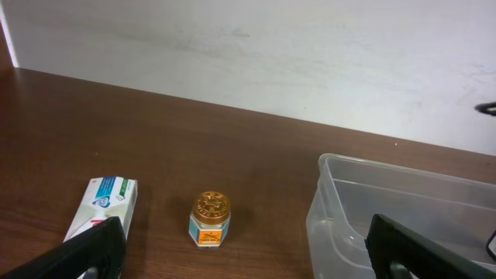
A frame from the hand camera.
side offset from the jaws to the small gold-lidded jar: Left: 3.8 centimetres
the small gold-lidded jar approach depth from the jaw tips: 12.6 centimetres
